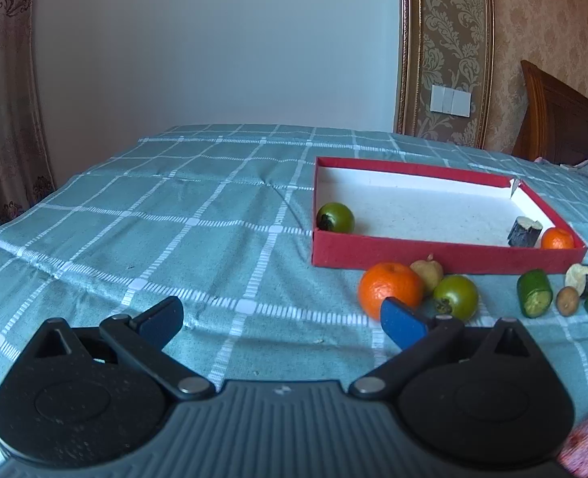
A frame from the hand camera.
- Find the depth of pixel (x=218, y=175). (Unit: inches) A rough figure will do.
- 16 inches.
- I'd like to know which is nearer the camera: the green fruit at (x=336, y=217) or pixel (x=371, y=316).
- Pixel (x=371, y=316).
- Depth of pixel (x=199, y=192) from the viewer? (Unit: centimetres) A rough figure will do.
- 36 centimetres.
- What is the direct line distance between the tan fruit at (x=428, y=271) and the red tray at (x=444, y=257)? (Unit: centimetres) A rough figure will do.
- 3 centimetres.
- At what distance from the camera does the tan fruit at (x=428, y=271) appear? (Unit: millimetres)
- 202 millimetres.
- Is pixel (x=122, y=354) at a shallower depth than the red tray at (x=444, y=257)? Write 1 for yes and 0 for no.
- 1
